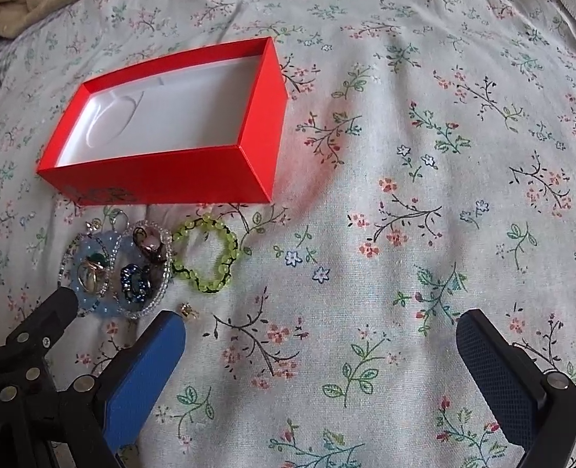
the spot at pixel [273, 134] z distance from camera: 0.202 meters
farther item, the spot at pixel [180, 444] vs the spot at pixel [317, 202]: the spot at pixel [317, 202]
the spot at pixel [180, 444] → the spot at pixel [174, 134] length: 0.184 meters
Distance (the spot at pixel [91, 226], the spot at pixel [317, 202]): 0.179 meters
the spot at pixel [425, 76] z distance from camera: 0.226 meters
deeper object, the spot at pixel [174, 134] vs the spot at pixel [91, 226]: the spot at pixel [91, 226]
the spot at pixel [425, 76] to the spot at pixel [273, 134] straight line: 0.139 meters
